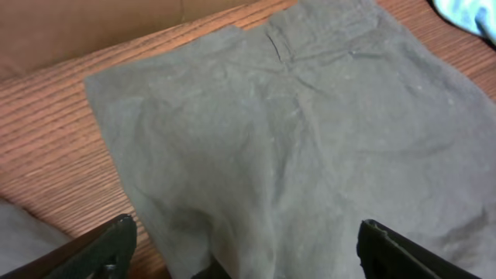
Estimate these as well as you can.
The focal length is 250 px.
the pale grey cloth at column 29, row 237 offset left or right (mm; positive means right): -142
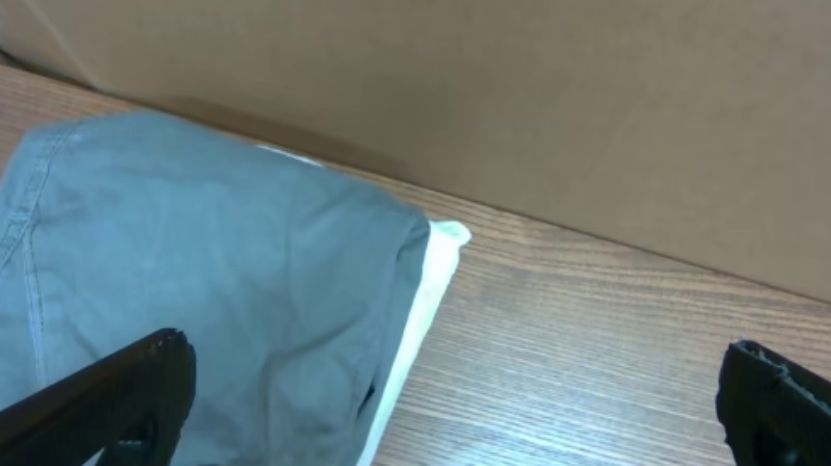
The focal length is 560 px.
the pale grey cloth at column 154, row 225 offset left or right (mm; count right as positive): -173
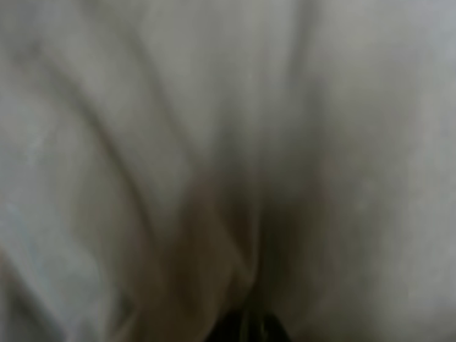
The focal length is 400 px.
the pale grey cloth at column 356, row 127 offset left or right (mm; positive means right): 26
